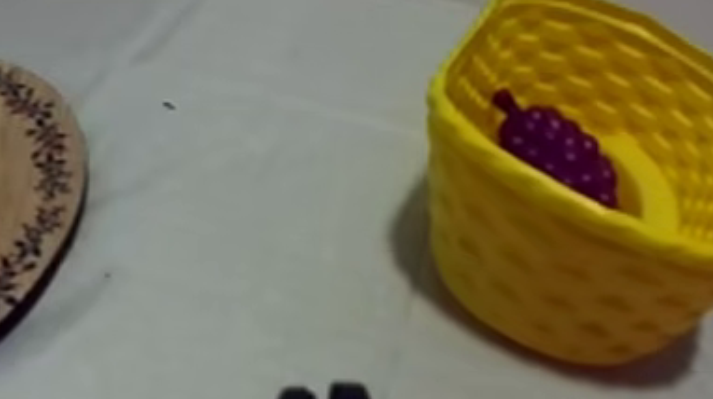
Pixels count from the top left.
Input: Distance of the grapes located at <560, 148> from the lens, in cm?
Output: The camera is 39.6 cm from the grapes located at <560, 148>.
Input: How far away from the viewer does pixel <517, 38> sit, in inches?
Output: Pixel <517, 38> sits about 17.2 in away.
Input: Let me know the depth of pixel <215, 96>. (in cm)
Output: About 46.3 cm from the camera.
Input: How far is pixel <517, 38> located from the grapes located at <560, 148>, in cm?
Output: roughly 8.5 cm
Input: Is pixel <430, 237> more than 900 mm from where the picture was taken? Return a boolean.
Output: False
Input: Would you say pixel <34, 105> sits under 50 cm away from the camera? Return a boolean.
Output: True
